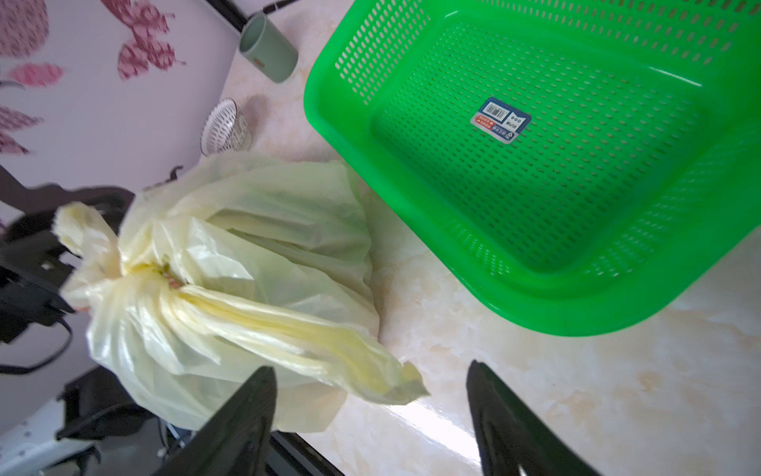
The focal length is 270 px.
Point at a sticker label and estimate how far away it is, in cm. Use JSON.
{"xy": [503, 121], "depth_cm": 29.0}
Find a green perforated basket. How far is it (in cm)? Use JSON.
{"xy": [580, 220], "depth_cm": 23.5}
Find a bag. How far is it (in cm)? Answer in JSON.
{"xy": [228, 286], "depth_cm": 17.1}
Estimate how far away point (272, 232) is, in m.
0.207
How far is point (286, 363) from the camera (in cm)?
14.0
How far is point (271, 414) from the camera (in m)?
0.093
